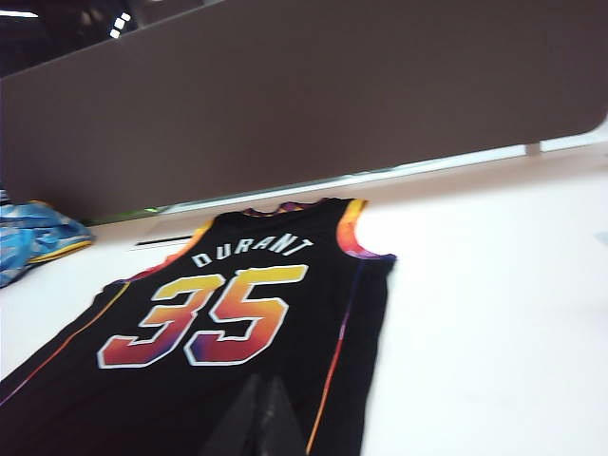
<question>Taking the surface at (13,388) as the closer one, how much farther is the surface at (357,25) (m)?</question>
<answer>by 0.141 meters</answer>
<question>Any idea how far the surface at (228,296) is from the surface at (477,236) (m)?</question>
<answer>That's roughly 0.313 meters.</answer>
<question>Quick one: depth of the surface at (95,68) (m)?</question>
<answer>Estimated at 0.762 meters.</answer>
<question>Can you tell how far the surface at (559,182) is from the camera (m)?</question>
<answer>Around 0.579 meters.</answer>
<question>Can you tell if the surface at (477,236) is closer to the camera than the surface at (418,322)? (Y/N)</question>
<answer>N</answer>
<question>How far off is the surface at (228,296) from whoever took this picture (m)?</question>
<answer>Close to 0.544 meters.</answer>
